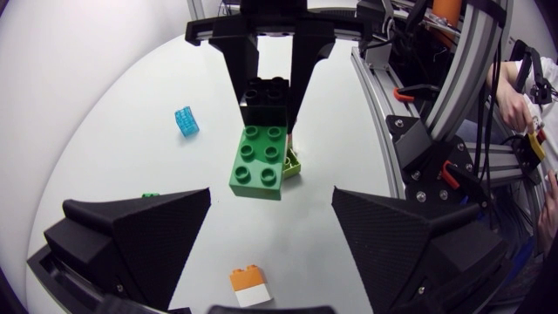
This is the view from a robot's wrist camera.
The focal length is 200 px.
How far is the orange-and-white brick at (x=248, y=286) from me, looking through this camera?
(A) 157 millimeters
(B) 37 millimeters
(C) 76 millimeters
A
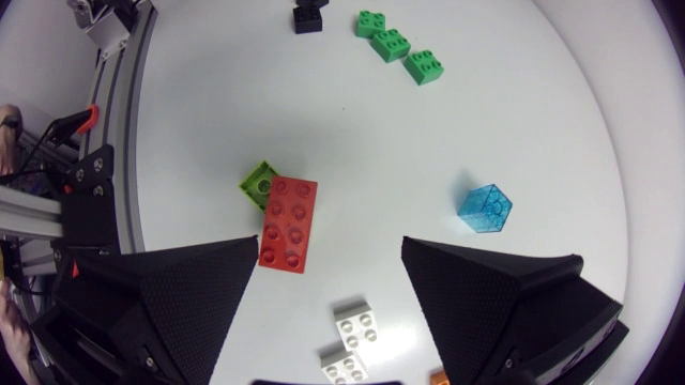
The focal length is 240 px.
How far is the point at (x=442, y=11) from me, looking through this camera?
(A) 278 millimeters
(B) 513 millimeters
A
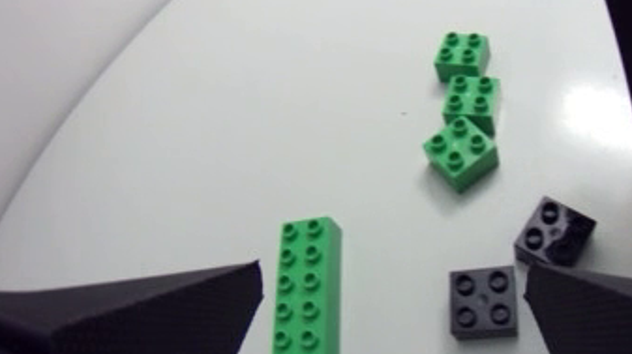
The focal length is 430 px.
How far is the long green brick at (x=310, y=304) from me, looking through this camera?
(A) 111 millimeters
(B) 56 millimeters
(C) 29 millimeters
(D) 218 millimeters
D
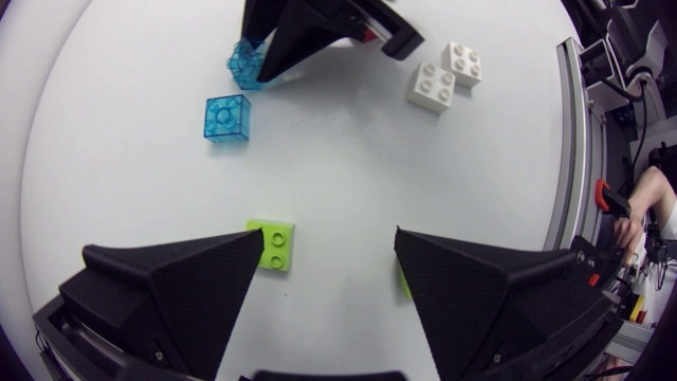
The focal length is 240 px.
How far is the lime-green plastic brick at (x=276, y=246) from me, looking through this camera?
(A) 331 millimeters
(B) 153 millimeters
B
